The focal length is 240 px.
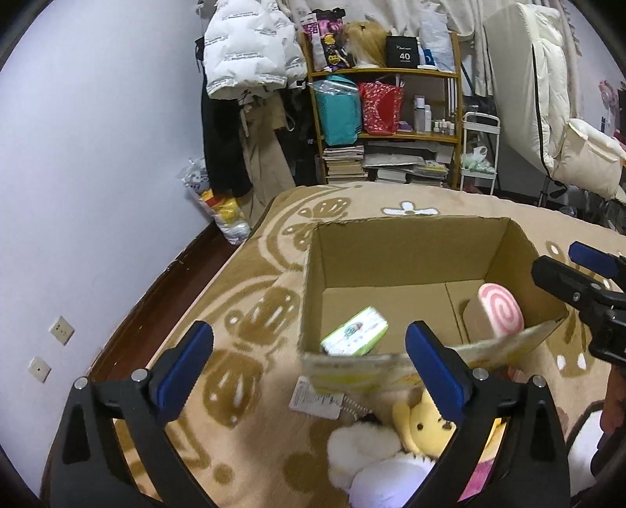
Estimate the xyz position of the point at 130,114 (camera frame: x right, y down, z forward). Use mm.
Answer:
(-748, -587, 665)

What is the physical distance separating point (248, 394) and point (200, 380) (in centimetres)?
6.5

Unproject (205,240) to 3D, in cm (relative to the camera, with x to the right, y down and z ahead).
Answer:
(-56.7, -8.2, 122.9)

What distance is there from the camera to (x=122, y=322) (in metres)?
0.79

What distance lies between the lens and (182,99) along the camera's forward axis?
0.89 m

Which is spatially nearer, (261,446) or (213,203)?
(261,446)

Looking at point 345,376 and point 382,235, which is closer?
point 345,376

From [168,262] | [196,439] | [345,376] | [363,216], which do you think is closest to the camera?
[345,376]

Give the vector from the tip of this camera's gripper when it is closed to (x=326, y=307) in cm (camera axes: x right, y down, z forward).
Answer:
(2.2, 3.1, 16.8)

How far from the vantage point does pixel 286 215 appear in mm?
536

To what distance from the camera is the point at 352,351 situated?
0.568 ft

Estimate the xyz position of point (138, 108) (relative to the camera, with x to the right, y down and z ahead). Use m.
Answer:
(-0.734, -0.628, 0.693)

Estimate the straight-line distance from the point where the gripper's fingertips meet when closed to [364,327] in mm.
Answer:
76

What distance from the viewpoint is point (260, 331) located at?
0.29 meters

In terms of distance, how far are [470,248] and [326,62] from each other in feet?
3.37

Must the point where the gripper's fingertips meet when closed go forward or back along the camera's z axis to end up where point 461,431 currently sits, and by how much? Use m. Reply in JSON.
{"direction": "back", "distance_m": 0.089}

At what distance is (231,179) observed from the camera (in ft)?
3.29

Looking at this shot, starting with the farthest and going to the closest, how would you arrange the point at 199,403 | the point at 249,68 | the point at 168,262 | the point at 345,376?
1. the point at 168,262
2. the point at 249,68
3. the point at 199,403
4. the point at 345,376

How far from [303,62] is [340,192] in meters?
0.71

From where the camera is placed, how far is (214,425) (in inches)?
8.03

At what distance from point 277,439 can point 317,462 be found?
0.149 feet

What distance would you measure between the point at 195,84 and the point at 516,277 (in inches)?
56.51

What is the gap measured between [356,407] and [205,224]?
1251 millimetres

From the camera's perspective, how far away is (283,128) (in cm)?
106.0

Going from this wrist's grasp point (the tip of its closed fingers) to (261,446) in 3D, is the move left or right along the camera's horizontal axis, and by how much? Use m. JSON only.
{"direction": "left", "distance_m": 0.047}

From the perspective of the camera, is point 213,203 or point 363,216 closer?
point 363,216

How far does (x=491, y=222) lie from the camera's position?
0.22 metres
